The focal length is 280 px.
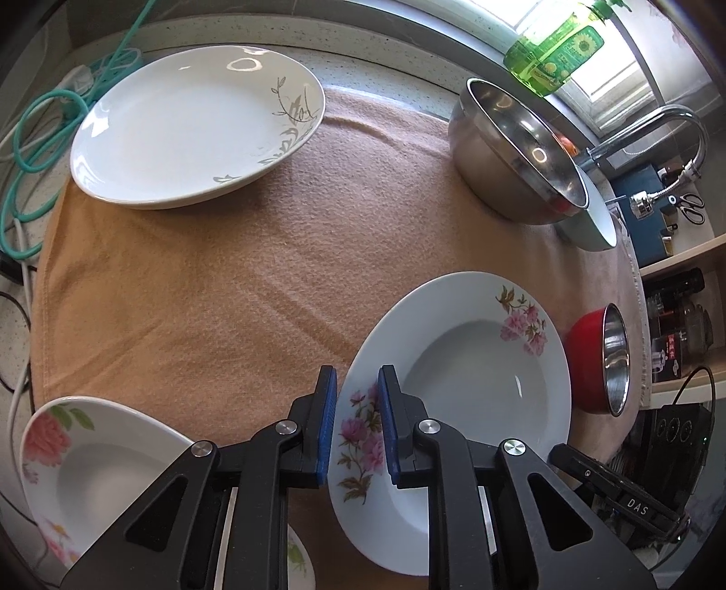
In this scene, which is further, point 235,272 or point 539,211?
point 539,211

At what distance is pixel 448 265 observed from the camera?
182mm

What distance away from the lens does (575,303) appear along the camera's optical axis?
0.784 ft

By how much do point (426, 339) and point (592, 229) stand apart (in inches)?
9.13

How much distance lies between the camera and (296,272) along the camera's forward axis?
14.6cm

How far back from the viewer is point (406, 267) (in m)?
0.170

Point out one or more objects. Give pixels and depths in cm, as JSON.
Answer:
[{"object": "pink-flowered plate", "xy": [458, 363], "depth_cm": 16.2}, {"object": "brown cloth", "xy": [226, 272], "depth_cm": 13.4}]

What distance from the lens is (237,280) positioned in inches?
5.29

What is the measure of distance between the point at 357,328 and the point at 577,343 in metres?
0.206

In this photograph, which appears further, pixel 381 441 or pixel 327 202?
pixel 327 202

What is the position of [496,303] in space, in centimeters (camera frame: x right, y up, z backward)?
(9.0, -0.1, -16.7)

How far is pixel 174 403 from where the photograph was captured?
0.111 meters

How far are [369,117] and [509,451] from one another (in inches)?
9.58

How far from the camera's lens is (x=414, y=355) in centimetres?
14.0

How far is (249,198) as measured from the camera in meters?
0.146

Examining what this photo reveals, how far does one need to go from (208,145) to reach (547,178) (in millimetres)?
290

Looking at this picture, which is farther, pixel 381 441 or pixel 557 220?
pixel 557 220

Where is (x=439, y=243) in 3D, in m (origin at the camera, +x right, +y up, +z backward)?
(0.057, 0.040, -0.185)
